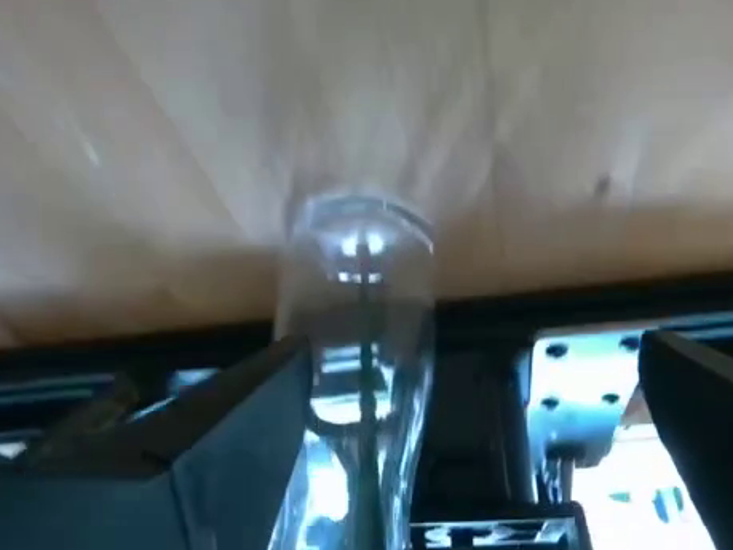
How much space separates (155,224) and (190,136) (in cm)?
4.9

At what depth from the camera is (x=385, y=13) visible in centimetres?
13.5

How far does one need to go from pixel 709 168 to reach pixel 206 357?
223 mm

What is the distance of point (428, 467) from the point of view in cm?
19.3

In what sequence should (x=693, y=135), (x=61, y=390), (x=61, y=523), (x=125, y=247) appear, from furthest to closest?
(x=61, y=390)
(x=125, y=247)
(x=693, y=135)
(x=61, y=523)

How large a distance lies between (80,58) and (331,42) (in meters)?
0.070

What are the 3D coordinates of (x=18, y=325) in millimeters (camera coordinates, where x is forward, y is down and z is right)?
(269, 24, -168)

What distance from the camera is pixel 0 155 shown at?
182 millimetres

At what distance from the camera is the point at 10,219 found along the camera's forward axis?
207mm

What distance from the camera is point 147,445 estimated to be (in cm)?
6.4

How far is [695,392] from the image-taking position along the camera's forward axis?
0.269ft

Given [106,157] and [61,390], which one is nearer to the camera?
[106,157]

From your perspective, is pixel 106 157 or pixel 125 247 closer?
pixel 106 157

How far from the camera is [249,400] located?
8.0cm

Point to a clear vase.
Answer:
(360, 310)

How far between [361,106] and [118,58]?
6.8 centimetres

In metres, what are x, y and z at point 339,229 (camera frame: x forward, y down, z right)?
(0.197, -0.017, -0.010)

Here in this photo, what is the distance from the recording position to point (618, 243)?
0.656 ft
